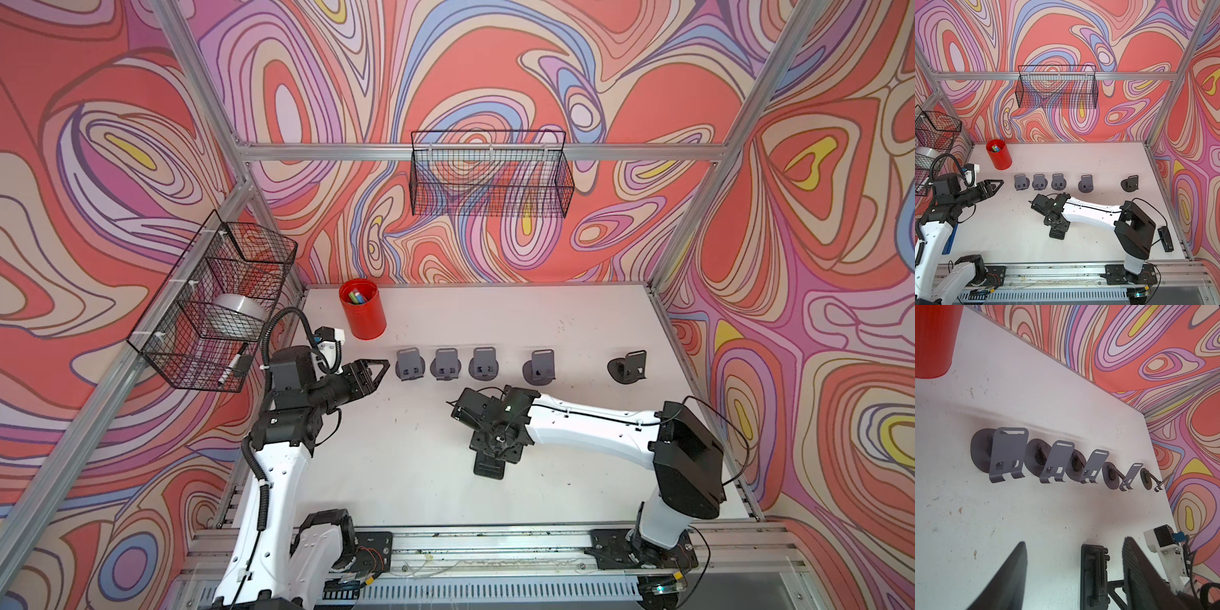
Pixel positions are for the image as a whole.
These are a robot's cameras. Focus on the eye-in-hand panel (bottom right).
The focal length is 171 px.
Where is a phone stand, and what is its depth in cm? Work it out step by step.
Location: (1094, 574)
Opposite edges: (1080, 576), (1107, 577)
Span in the image = sqrt((1107 - 1080)**2 + (577 - 576)**2) = 27 px
Real span ~ 5.8 cm
Distance = focal length * real span / span in the image = 171 * 5.8 / 27 = 36.7 cm
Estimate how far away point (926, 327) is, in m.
0.209
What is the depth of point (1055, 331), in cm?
50.1
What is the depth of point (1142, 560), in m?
0.078
